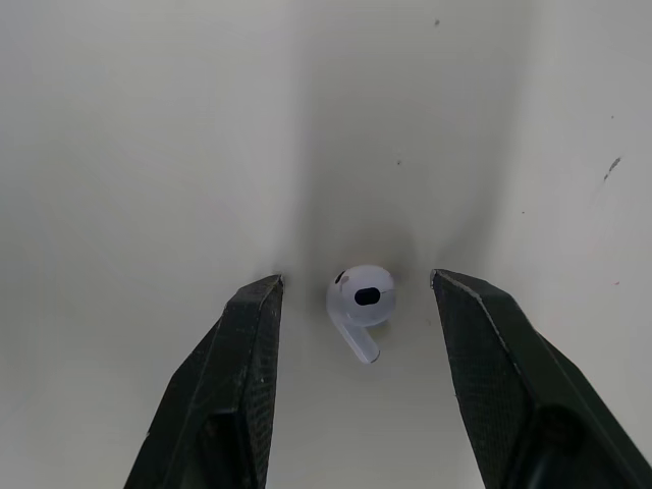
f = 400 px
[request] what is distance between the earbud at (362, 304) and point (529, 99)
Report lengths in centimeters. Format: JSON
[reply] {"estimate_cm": 6.4}
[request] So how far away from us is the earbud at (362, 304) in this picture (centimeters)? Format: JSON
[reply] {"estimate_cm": 10.0}
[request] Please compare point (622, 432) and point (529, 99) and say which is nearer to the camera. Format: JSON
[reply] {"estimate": "point (622, 432)"}
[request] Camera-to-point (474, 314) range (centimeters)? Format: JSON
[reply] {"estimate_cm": 7.7}
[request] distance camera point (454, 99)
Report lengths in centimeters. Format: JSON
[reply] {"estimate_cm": 9.2}
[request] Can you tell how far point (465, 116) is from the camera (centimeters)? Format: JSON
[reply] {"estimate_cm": 9.4}
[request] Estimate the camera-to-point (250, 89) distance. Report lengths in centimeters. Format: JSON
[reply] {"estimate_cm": 8.9}
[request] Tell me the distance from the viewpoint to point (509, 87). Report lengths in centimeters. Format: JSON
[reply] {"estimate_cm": 9.2}
